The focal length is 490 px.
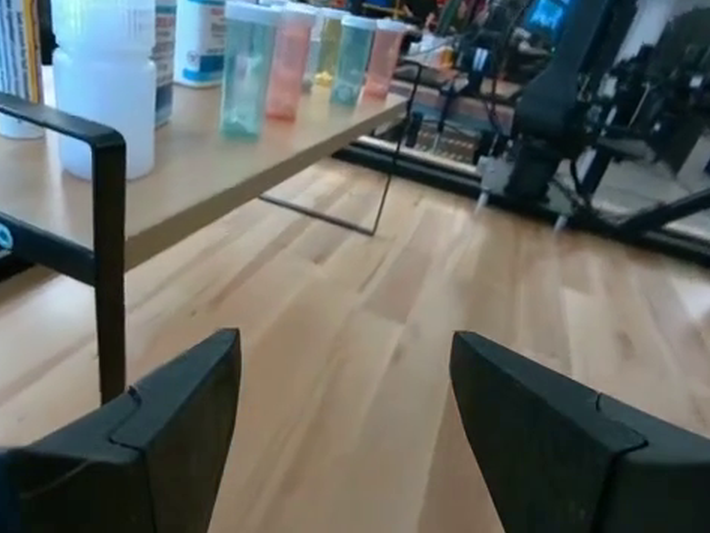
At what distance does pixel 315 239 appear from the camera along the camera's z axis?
19.60 inches

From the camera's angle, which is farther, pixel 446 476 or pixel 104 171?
pixel 446 476

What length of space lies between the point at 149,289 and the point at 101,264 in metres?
0.242

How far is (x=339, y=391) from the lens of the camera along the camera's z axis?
0.315 meters

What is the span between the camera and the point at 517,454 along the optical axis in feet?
0.268

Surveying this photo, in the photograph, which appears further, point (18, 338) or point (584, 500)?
point (18, 338)

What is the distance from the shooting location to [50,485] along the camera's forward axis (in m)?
0.037

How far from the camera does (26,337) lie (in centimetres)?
28.7

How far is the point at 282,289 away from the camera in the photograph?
0.402m

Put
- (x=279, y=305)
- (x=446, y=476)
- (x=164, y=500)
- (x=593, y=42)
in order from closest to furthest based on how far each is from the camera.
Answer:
(x=164, y=500) → (x=446, y=476) → (x=279, y=305) → (x=593, y=42)

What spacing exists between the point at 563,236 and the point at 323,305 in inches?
16.06

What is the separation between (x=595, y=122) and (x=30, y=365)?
26.44 inches

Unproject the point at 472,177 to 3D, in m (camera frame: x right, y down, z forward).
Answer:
(0.177, -0.135, 0.762)

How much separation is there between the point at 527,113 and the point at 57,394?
63.0 centimetres

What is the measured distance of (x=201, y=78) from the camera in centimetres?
32.3

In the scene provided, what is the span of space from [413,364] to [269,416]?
0.392ft

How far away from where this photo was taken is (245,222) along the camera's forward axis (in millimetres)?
493

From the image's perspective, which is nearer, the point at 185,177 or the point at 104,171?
the point at 104,171

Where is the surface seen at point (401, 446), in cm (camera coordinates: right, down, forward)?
(2.7, 10.6, 28.8)

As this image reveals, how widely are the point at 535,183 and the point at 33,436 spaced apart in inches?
25.60

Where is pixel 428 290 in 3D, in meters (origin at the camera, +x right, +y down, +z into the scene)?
(0.067, 0.022, 0.458)

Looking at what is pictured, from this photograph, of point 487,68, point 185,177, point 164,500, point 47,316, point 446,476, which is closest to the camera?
point 164,500

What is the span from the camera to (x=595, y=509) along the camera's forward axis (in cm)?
6.5
